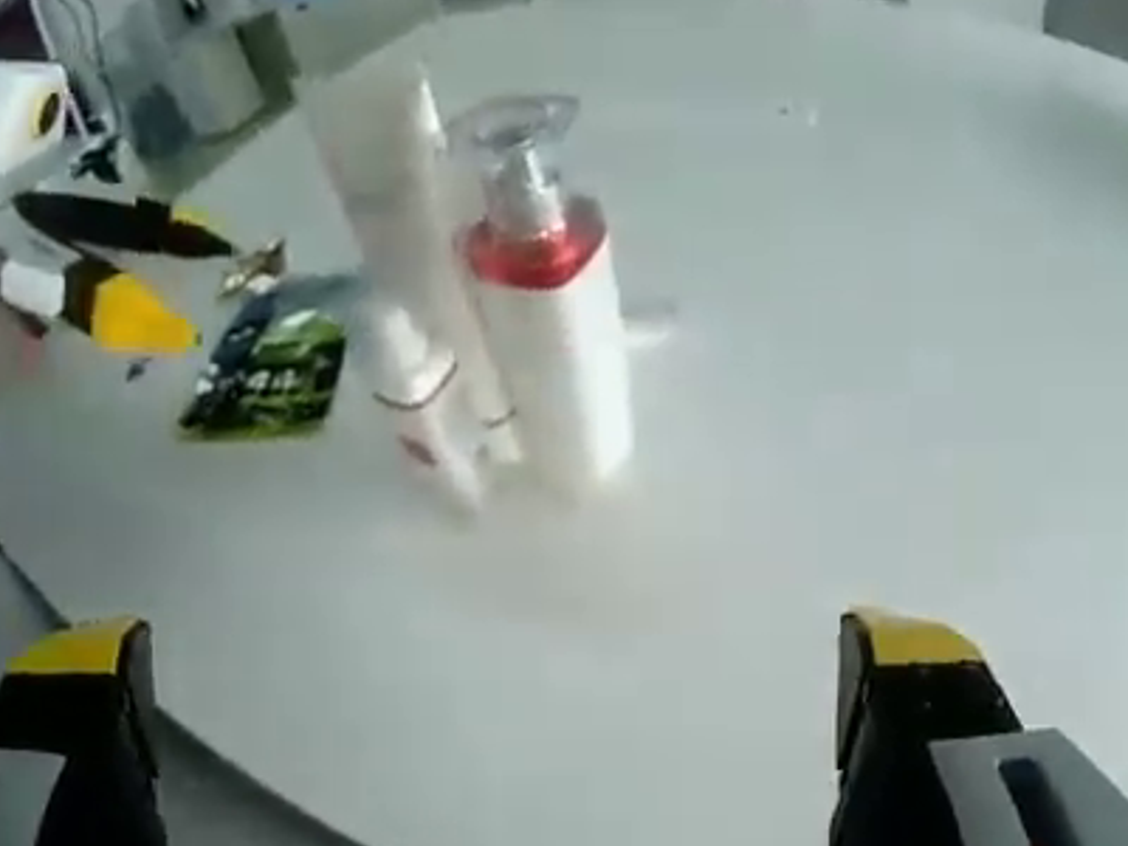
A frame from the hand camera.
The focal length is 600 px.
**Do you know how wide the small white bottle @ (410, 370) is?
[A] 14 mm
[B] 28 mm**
B

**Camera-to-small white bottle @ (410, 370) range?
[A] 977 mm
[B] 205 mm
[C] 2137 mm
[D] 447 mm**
B

